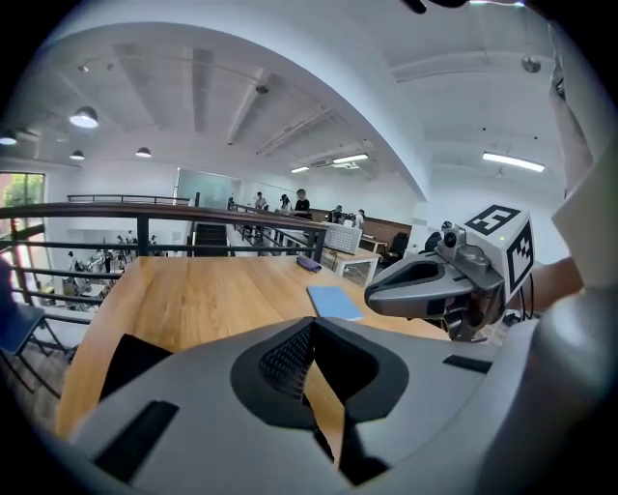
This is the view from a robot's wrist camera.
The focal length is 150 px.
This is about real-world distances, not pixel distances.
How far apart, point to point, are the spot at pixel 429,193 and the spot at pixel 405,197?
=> 0.73 meters.
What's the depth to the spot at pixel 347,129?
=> 2.88 meters.
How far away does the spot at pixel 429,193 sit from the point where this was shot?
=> 3.00 meters.
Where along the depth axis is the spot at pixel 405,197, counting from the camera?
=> 3.66 meters.
